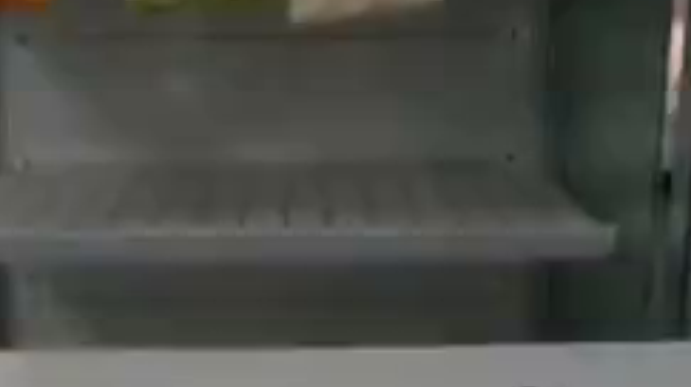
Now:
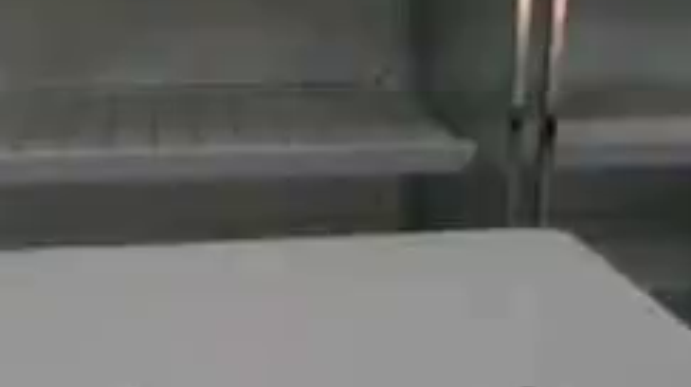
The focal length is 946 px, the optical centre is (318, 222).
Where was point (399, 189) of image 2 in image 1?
[536, 274]
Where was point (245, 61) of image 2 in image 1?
[378, 138]
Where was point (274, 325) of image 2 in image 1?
out of view
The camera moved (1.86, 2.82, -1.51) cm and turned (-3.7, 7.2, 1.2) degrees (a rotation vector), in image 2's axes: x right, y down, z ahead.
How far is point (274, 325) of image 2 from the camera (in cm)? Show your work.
Match in image 1: out of view, so can't triangulate
Depth ≈ 55.4 cm
